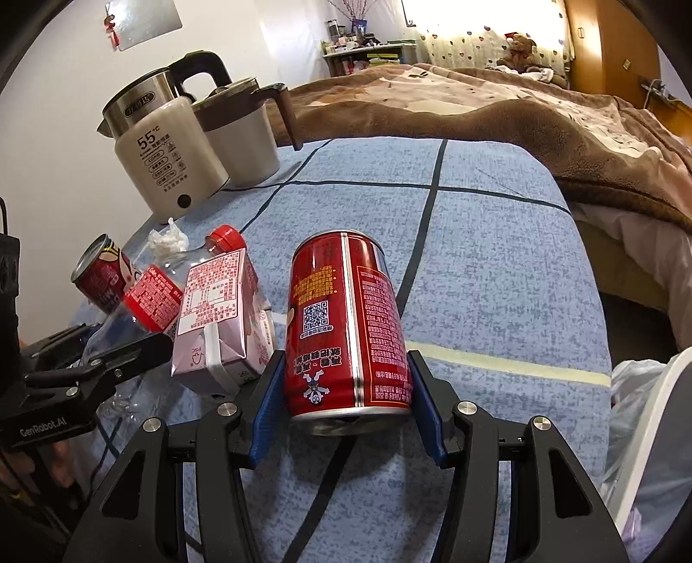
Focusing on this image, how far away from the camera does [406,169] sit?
24.3 centimetres

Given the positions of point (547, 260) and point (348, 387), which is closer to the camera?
point (348, 387)

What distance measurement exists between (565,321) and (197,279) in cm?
20.4

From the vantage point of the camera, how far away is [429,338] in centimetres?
13.1

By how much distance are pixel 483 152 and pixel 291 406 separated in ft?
1.022

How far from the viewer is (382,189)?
22.7cm

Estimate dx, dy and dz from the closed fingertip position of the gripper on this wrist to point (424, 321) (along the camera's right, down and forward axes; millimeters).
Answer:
(42, -21, 9)

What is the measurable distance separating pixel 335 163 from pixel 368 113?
289 mm

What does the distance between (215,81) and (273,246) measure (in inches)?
11.93

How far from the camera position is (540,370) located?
0.103 m

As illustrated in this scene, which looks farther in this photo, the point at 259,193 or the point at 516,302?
the point at 259,193

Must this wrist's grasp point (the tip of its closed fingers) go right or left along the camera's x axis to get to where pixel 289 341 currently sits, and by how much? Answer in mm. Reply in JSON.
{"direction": "left", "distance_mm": 23}

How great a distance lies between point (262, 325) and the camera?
0.135 metres

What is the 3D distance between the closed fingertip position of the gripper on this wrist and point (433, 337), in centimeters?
4.7

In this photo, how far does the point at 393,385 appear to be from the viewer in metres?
0.085

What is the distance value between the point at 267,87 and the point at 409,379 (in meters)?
0.314

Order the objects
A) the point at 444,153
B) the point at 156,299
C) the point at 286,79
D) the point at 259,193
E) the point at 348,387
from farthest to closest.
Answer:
the point at 286,79, the point at 259,193, the point at 444,153, the point at 156,299, the point at 348,387

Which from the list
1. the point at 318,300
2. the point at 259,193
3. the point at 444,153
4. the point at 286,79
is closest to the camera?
the point at 318,300

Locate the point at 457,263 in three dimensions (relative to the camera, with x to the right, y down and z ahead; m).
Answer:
(0.071, -0.018, 0.157)

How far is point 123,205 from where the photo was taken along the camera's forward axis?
854mm

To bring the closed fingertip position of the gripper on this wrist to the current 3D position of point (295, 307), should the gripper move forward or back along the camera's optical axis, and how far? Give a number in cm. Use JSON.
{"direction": "back", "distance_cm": 2.0}

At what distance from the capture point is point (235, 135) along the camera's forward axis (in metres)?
0.253

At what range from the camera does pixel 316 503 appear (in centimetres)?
9.3

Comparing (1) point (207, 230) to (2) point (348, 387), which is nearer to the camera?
(2) point (348, 387)

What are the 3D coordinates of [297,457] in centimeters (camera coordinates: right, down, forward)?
(-2.2, 7.9, 10.8)

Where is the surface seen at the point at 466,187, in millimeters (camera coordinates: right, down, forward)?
(109, -93, 207)
